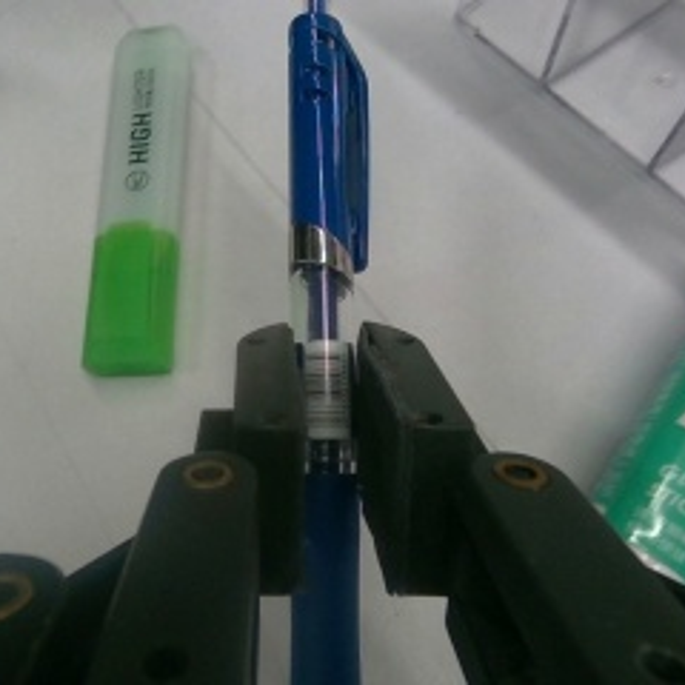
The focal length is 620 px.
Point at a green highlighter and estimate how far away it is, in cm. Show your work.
Location: (135, 266)
Endpoints: (101, 199), (178, 203)
Apparent size = √((178 - 101)² + (203 - 199)²) = 77 px
Real size ≈ 2.3 cm
Distance from the camera = focal length · real size / apparent size = 620 · 2.3 / 77 = 18.5 cm
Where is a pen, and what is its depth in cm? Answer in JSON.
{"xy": [326, 84], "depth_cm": 9.9}
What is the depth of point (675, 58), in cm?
18.7
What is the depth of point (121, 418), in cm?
17.0
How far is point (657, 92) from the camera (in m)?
0.183
